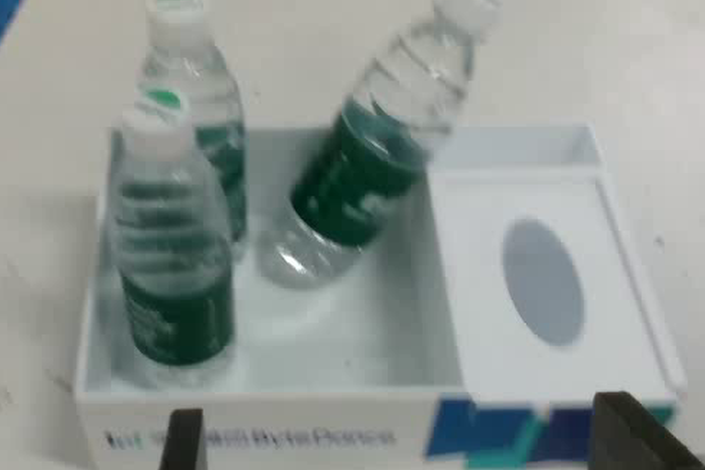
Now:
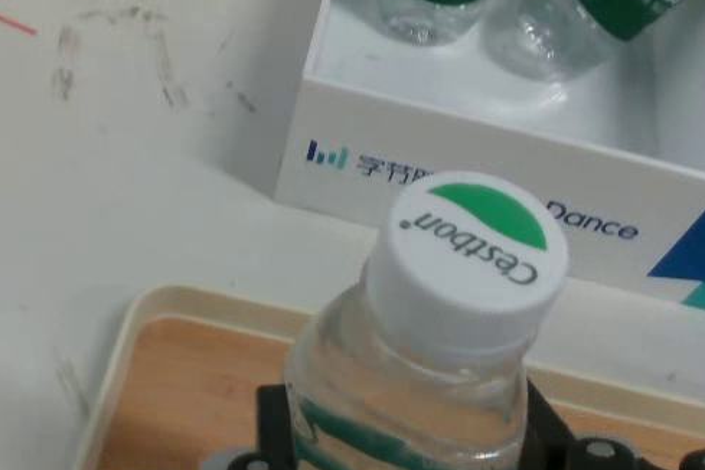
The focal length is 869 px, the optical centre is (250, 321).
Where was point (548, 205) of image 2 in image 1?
[313, 431]
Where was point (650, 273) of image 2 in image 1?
[426, 454]
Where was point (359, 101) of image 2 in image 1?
[127, 403]
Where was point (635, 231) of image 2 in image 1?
[391, 434]
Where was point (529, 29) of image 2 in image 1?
[286, 255]
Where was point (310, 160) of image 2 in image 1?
[113, 447]
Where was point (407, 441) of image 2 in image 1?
out of view
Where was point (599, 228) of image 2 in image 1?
[362, 438]
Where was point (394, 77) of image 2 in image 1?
hidden
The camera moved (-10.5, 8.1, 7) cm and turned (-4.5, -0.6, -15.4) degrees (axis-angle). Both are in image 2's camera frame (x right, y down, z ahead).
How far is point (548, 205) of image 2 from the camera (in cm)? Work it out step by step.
Same point in image 1: (313, 431)
Lens distortion: small
With the camera's turn undone = (313, 431) rotated by (4.5, 0.6, 15.4) degrees = (299, 377)
Disparity in x = 299 − 548 = -249 px
Pixels from centre = 299 − 250 = 49 px
Depth = (focal length × move right − pixels from centre × move ahead) ÷ disparity = (869 × (-10.5) − 49 × 7) ÷ (-249) = (-9124.5 − 343) ÷ (-249) = -9467.5 ÷ (-249) = 38.0 cm
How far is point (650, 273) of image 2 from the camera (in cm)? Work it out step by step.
Same point in image 1: (426, 454)
Lens distortion: small
With the camera's turn undone = (426, 454) rotated by (4.5, 0.6, 15.4) degrees = (401, 428)
Disparity in x = 401 − 650 = -249 px
Pixels from centre = 401 − 250 = 151 px
Depth = (focal length × move right − pixels from centre × move ahead) ÷ disparity = (869 × (-10.5) − 151 × 7) ÷ (-249) = (-9124.5 − 1057) ÷ (-249) = -10181.5 ÷ (-249) = 40.9 cm
